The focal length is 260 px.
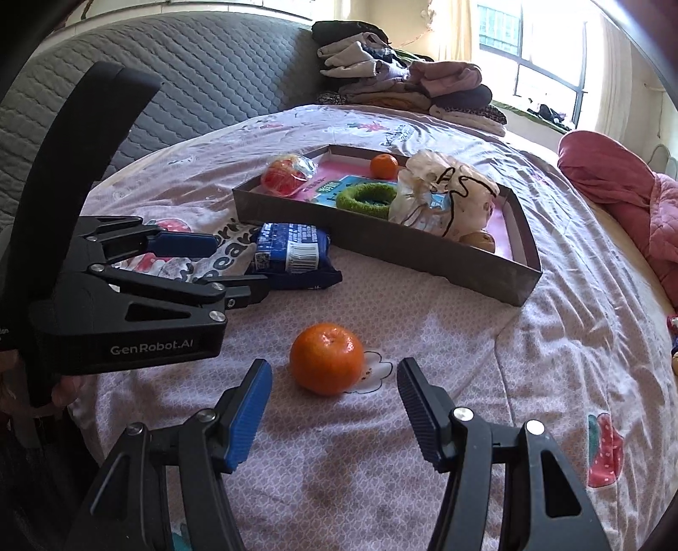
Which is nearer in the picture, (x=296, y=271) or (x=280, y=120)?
(x=296, y=271)

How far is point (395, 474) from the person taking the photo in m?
0.104

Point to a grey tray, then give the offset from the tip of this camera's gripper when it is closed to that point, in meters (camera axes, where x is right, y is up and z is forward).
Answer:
(382, 244), offset (0.036, 0.079, 0.078)

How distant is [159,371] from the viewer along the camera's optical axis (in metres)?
0.131

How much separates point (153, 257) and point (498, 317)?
12.08 inches

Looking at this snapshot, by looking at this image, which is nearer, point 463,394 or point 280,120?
point 463,394

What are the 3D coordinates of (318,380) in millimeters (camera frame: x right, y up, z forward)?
(-9, -41, 123)

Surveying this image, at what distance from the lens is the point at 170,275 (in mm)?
195

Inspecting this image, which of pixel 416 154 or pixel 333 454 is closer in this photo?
pixel 333 454

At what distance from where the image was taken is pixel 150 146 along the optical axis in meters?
0.526

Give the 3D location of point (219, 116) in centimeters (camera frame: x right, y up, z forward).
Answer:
(-42.1, 64.9, 70.1)

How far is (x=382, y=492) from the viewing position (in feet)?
0.317

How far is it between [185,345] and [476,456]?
0.351 ft

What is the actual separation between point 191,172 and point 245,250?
297 mm

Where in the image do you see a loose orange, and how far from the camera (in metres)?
[327,358], 0.124 metres

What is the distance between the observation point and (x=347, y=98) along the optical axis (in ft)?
3.552

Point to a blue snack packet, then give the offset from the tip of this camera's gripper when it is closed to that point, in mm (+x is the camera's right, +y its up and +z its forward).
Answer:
[293, 254], offset (-30, 64, 42)

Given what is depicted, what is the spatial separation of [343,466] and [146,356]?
0.099m

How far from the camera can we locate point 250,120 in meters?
0.710

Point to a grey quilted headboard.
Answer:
[204,72]

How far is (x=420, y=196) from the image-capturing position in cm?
20.0
